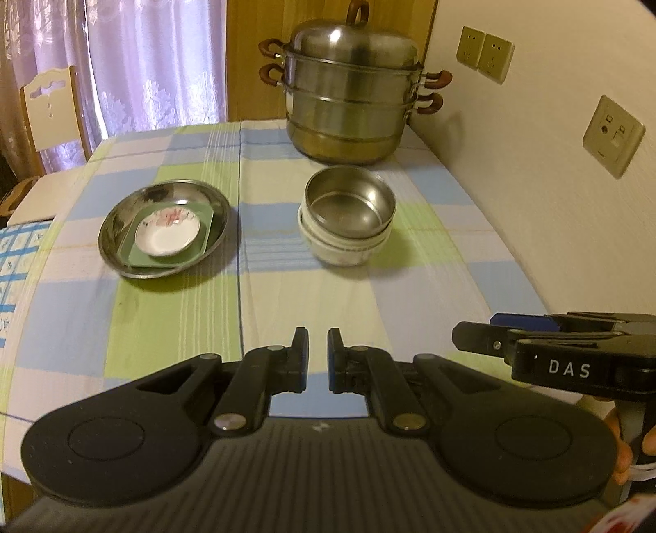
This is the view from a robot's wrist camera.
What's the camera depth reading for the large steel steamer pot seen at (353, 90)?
47.7 cm

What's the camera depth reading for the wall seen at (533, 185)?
42.8 cm

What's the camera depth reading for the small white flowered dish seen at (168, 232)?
43.9 cm

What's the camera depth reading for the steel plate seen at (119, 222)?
41.8 cm

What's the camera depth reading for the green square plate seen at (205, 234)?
44.0 cm

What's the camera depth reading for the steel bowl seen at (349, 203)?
42.7 cm

